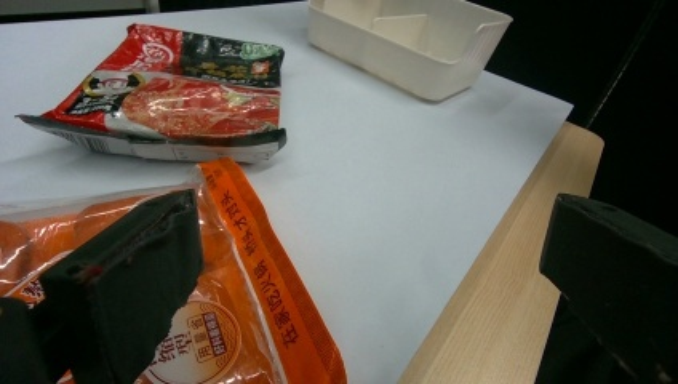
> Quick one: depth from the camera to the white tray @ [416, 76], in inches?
about 15.4 inches
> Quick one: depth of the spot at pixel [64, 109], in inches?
about 8.5 inches
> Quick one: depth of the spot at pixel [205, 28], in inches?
about 18.0 inches
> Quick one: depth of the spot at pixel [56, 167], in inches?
about 8.6 inches
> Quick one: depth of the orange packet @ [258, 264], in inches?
about 6.7 inches
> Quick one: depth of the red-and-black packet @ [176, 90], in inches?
about 9.9 inches
